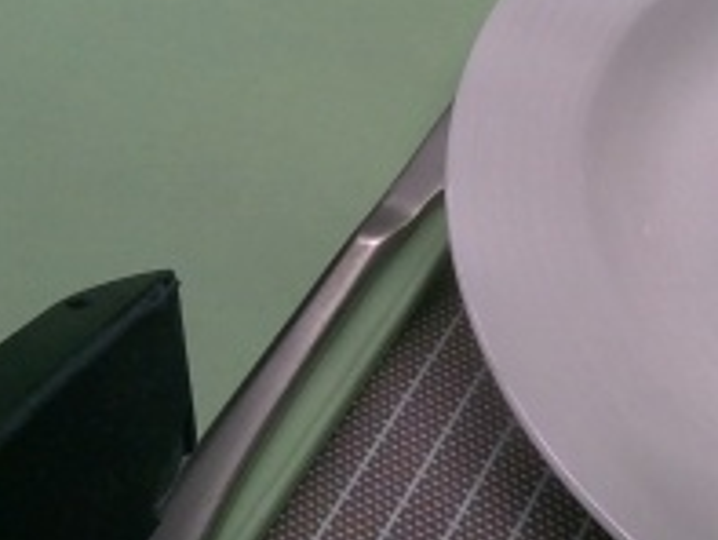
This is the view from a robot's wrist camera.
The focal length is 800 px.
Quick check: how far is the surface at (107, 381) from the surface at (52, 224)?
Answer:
17.3 centimetres.
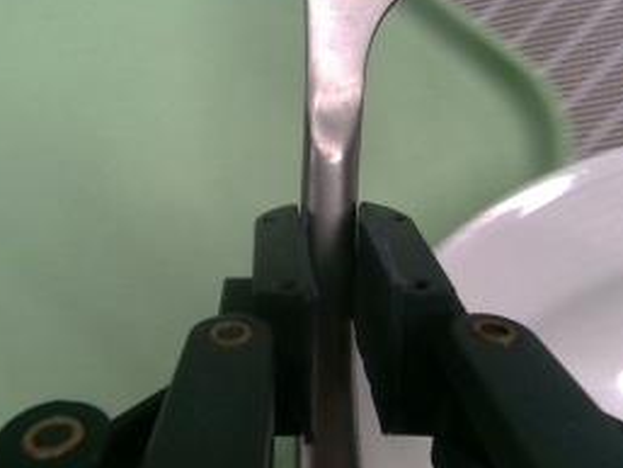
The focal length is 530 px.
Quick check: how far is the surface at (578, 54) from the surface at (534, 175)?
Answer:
4.3 centimetres.
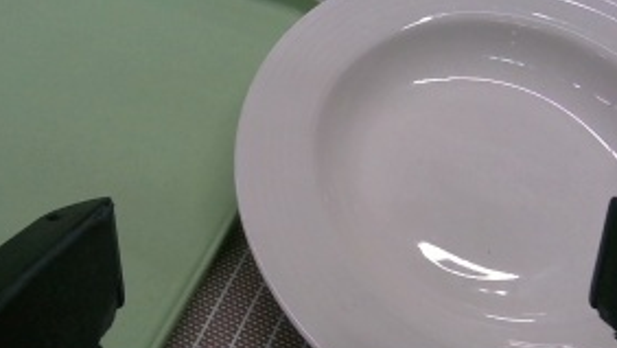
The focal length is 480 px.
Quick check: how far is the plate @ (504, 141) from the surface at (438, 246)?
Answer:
6.2 centimetres.
